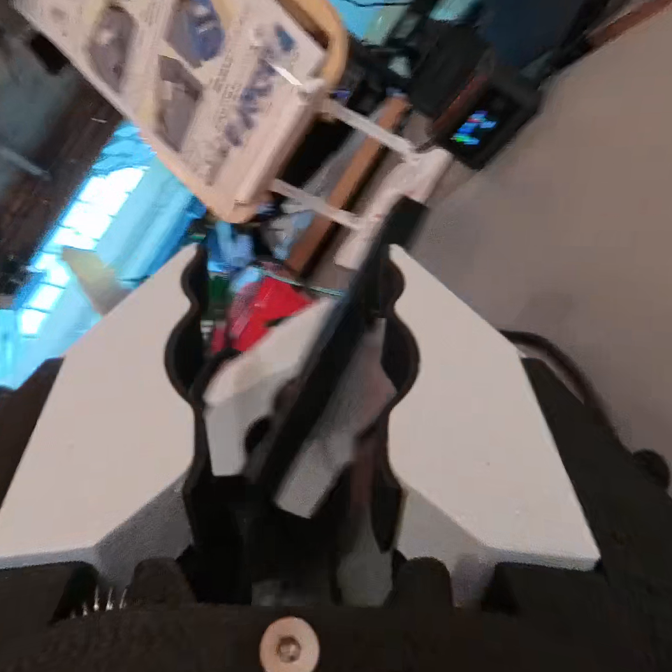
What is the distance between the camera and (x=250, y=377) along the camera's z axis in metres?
0.195

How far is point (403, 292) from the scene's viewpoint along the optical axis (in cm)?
11.4

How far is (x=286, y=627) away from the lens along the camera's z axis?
55 millimetres

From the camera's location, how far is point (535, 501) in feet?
0.239

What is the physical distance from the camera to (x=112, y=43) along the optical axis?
2.034 feet

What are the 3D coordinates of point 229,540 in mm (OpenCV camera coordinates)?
(-51, 91, 238)

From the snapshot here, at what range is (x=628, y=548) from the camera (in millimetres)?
68

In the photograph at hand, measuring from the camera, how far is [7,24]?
0.716 meters

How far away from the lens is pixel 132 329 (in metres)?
0.097

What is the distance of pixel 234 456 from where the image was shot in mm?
215
